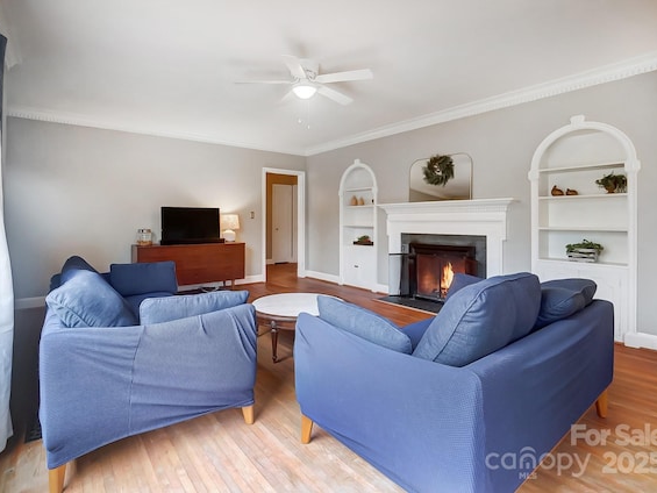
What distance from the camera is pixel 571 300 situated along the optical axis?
5.75 ft

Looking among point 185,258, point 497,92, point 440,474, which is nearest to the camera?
point 440,474

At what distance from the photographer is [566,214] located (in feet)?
13.3

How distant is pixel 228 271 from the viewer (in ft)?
19.4

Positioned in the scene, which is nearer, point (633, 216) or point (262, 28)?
point (262, 28)

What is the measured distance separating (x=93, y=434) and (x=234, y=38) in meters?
2.80

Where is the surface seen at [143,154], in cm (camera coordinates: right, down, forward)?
(-284, -142, 546)

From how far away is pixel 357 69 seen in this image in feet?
11.2

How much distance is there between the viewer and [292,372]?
9.20 ft

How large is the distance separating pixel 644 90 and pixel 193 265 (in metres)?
5.68

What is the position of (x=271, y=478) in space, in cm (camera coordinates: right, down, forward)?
(-26, 105, 163)

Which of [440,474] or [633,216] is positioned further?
[633,216]

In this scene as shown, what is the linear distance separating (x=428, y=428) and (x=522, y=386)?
372 mm

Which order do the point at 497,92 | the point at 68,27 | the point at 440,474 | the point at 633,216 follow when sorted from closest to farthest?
the point at 440,474 → the point at 68,27 → the point at 633,216 → the point at 497,92

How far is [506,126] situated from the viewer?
428cm

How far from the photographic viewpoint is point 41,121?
15.3 feet

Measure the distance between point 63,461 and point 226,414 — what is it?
859 millimetres

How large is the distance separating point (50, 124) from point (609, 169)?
670 centimetres

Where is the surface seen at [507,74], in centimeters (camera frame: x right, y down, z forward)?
(176, -170, 362)

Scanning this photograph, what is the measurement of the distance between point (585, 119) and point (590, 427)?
9.87 feet

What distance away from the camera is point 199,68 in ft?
11.0

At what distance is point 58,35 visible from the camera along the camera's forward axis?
9.11 ft

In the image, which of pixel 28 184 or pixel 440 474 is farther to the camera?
pixel 28 184
